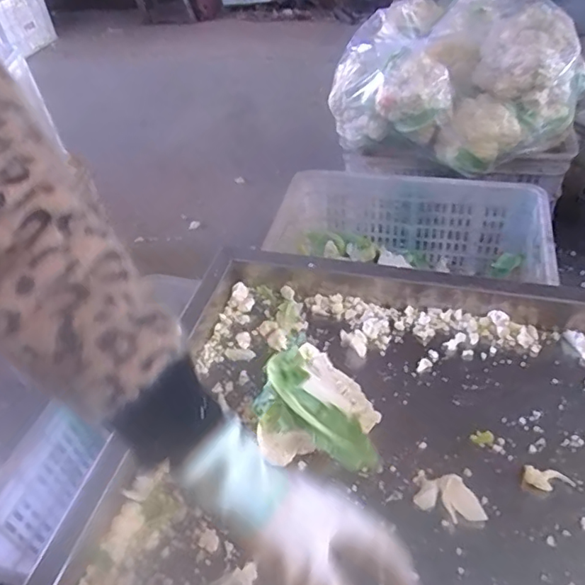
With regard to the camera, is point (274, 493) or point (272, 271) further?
point (272, 271)

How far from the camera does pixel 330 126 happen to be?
170.9cm

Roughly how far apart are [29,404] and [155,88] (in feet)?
4.889

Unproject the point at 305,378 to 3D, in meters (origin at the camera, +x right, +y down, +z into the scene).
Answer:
(0.013, 0.081, 0.511)

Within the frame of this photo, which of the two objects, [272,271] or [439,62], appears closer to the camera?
[272,271]

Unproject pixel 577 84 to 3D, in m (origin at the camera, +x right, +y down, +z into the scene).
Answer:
(0.550, -0.401, 1.033)

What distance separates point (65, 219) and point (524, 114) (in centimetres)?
94.0

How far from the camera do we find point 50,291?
0.307 metres

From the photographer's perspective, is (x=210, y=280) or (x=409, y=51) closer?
(x=210, y=280)

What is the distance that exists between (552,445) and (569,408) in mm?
53

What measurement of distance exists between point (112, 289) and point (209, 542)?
0.306 meters

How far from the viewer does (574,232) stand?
4.075ft

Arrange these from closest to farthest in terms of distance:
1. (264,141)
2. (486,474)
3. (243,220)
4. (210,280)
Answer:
1. (486,474)
2. (210,280)
3. (243,220)
4. (264,141)

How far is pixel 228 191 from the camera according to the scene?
1.615 metres

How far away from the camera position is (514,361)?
0.624 m

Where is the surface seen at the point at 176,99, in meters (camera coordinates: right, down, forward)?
(-0.457, -0.764, 2.128)

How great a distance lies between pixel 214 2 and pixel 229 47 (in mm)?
231

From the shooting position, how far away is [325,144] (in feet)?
5.393

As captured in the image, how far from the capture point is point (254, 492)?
32.2 cm

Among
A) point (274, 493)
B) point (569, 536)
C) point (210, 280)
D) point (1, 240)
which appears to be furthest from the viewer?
point (210, 280)

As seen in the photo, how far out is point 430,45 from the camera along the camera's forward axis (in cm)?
105.8

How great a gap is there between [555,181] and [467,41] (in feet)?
1.126

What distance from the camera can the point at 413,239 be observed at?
1.195 meters
